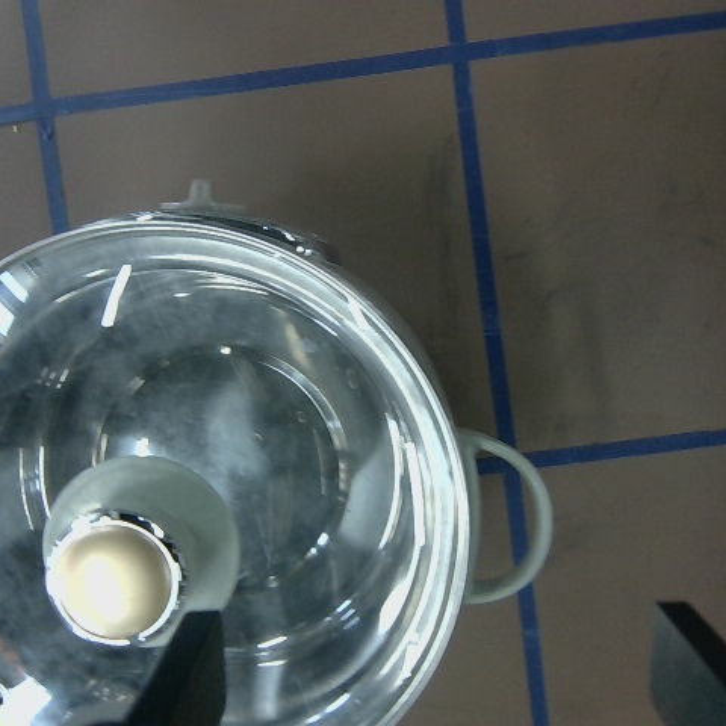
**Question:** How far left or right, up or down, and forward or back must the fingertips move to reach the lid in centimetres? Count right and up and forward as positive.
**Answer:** [-10.2, 5.2, 17.1]

